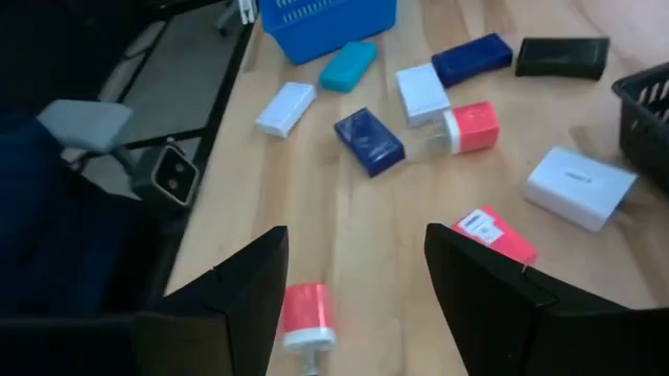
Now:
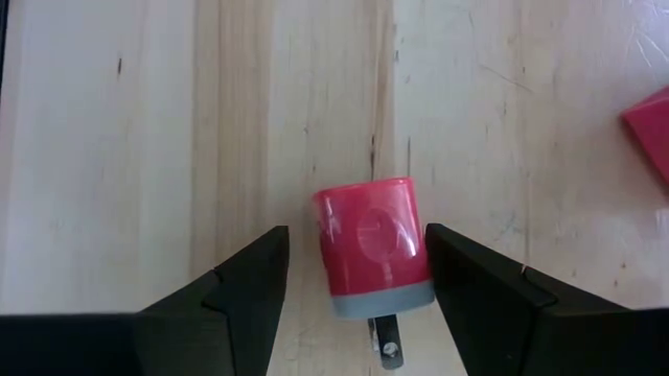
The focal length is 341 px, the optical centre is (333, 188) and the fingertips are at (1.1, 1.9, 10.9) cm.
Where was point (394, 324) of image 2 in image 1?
[326, 359]
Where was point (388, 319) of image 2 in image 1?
[322, 354]
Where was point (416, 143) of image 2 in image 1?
[344, 275]
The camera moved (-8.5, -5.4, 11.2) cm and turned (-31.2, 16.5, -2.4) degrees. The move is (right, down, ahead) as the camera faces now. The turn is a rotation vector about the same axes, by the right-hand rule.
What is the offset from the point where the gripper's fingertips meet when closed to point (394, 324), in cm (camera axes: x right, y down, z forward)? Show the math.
In image 1: (326, 359)
Lens distortion: small
Corrected for the turn = (326, 359) rotated by (31.2, -16.5, 2.4) degrees = (225, 160)
Disparity in x = 225 - 394 = -169 px
Pixels from centre = 225 - 333 = -108 px
Depth = (focal length × move right - pixels from centre × move ahead) / disparity = (341 × (-8.5) - (-108) × 11.2) / (-169) = (-2898.5 - (-1209.6)) / (-169) = -1688.9 / (-169) = 10.0 cm
Right of the camera = (x - centre x) × depth / focal length = (394 - 333) × 10.0 / 341 = 1.8 cm
Down from the camera = (y - centre y) × depth / focal length = (324 - 188) × 10.0 / 341 = 4.0 cm
Offset = (right, down, depth) - fingertips = (1.8, 4.0, 10.0) - (1.1, 1.9, 10.9) = (0.7, 2.1, -0.9) cm
Between the fingers? maybe
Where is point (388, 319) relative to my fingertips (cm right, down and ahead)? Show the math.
In image 1: (322, 354)
Lens distortion: small
Corrected for the turn = (322, 354) rotated by (31.2, -16.5, 2.4) degrees = (221, 156)
Disparity in x = 221 - 388 = -167 px
Pixels from centre = 221 - 333 = -112 px
Depth = (focal length × move right - pixels from centre × move ahead) / disparity = (341 × (-8.5) - (-112) × 11.2) / (-167) = (-2898.5 - (-1254.4)) / (-167) = -1644.1 / (-167) = 9.8 cm
Right of the camera = (x - centre x) × depth / focal length = (388 - 333) × 9.8 / 341 = 1.6 cm
Down from the camera = (y - centre y) × depth / focal length = (319 - 188) × 9.8 / 341 = 3.8 cm
Offset = (right, down, depth) - fingertips = (1.6, 3.8, 9.8) - (1.1, 1.9, 10.9) = (0.5, 1.9, -1.1) cm
Between the fingers? maybe
